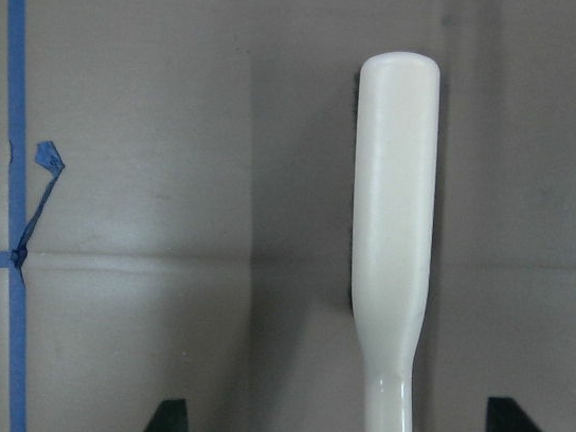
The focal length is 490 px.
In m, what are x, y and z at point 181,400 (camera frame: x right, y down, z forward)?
(-0.031, 0.053, 0.141)

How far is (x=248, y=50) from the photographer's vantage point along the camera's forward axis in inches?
11.35

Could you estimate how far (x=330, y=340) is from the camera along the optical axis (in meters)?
0.296

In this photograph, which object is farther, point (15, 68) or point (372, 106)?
point (15, 68)

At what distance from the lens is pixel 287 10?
0.287m

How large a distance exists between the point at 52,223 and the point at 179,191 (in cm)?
7.8

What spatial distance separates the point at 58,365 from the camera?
30.0 centimetres

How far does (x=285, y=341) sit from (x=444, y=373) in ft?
0.327

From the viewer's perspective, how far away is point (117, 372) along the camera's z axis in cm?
30.0

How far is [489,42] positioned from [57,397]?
33.5cm

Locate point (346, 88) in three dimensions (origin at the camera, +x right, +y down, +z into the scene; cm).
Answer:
(3.4, -7.4, 28.8)

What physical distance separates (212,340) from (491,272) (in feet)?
0.572

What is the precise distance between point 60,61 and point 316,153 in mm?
157

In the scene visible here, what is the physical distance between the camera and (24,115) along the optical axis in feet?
0.961

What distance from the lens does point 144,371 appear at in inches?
11.79

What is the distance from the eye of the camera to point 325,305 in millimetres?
295

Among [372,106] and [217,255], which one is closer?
[372,106]

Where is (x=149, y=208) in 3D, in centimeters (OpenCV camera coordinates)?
(-8.2, -0.5, 29.4)

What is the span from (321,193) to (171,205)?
0.089 metres

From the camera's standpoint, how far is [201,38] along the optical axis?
0.288 m

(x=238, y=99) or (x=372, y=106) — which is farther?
(x=238, y=99)
